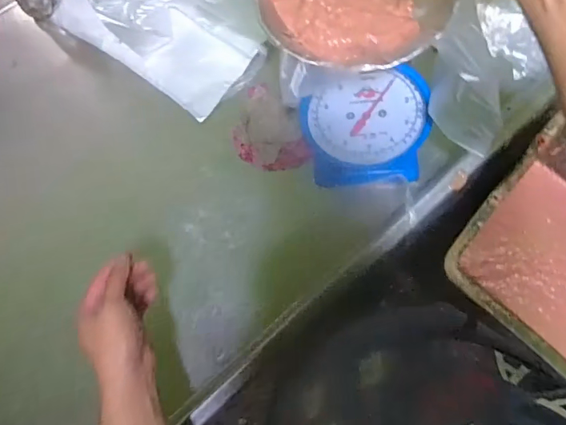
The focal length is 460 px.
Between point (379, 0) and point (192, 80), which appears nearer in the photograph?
point (379, 0)

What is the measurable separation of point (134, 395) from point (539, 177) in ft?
3.063

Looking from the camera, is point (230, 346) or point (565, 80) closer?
point (565, 80)

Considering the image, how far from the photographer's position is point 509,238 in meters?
1.032

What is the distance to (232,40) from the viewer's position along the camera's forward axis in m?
0.892

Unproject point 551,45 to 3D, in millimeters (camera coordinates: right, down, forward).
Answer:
(231, -144, 356)

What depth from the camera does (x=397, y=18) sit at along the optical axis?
20.78 inches

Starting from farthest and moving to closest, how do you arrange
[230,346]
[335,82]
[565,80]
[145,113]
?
[145,113] → [230,346] → [335,82] → [565,80]

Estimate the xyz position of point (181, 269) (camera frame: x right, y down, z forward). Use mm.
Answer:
(-163, 89, 817)

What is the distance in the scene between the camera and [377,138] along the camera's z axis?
731 millimetres

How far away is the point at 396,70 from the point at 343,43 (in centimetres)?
14.3

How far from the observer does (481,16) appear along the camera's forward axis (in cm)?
76.7

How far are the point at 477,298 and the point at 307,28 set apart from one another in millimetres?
480

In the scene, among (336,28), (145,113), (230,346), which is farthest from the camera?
(145,113)

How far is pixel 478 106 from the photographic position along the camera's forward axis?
21.81 inches

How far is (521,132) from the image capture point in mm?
734

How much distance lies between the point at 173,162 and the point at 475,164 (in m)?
0.525

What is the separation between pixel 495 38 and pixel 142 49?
2.187 ft

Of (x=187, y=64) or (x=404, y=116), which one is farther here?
(x=187, y=64)

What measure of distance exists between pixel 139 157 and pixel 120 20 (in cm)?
24.8

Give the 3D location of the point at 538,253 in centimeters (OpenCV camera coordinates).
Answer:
(60.2, 9.5, 102.5)

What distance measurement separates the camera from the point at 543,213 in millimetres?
1016

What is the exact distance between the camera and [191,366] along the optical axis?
76.1cm
